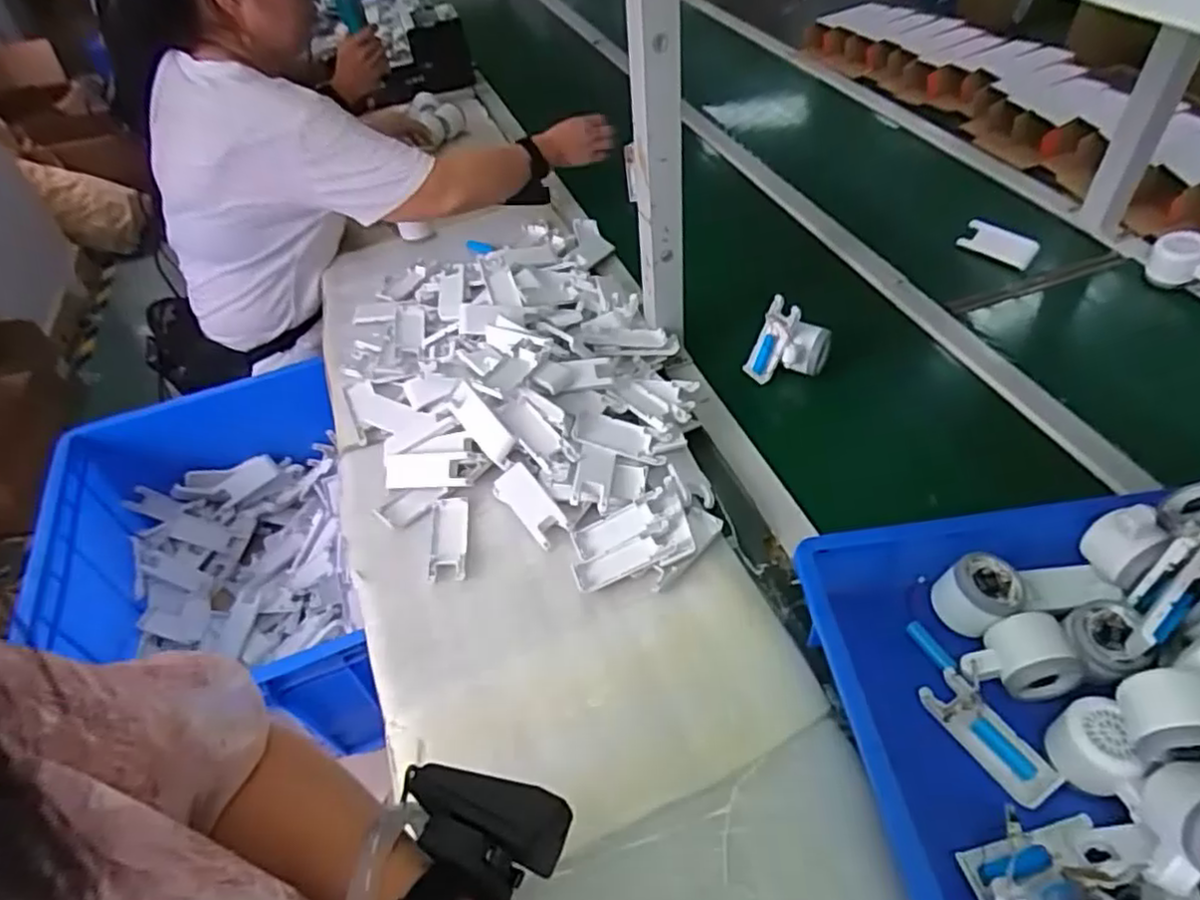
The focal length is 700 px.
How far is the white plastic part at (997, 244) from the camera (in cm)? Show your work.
Edge pixels: (958, 237), (1030, 265)
True size: about 11.1 cm
Size in pixels = sqrt((1030 - 958)^2 + (265 - 237)^2) = 77 px
Depth = focal length * true size / size in pixels = 700 * 11.1 / 77 = 100.9 cm
